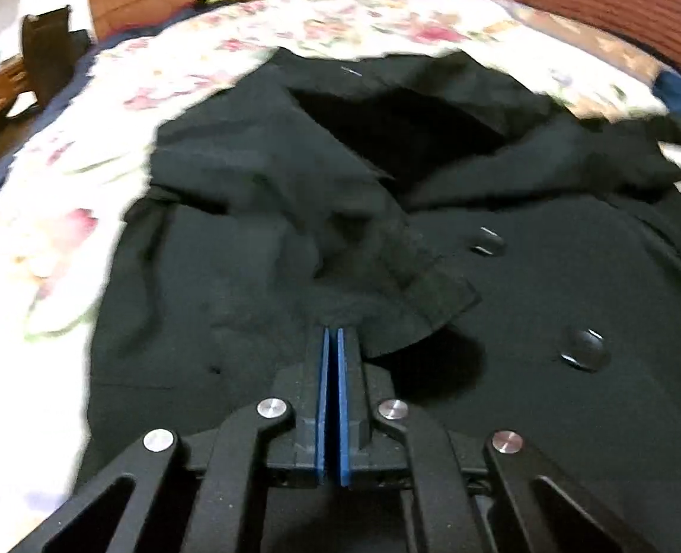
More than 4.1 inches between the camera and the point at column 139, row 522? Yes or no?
No
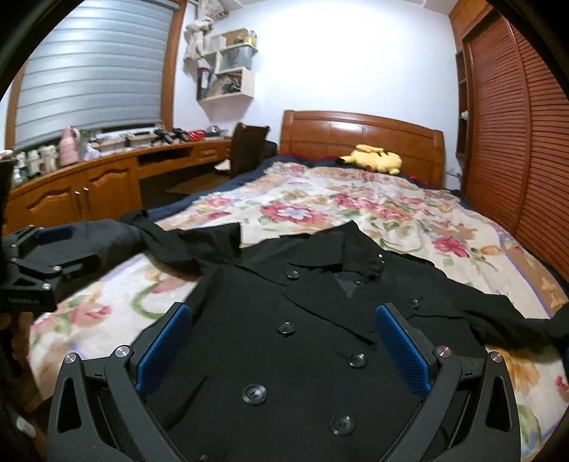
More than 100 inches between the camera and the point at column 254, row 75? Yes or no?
No
